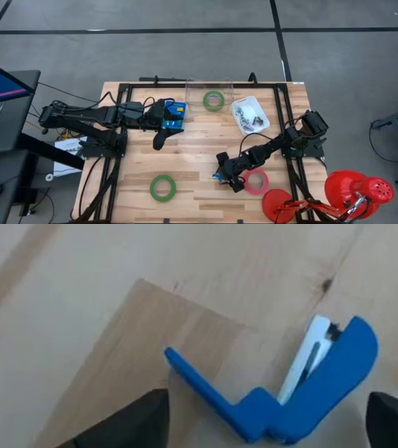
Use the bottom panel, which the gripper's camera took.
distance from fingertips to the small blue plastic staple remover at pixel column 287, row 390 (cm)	0.7
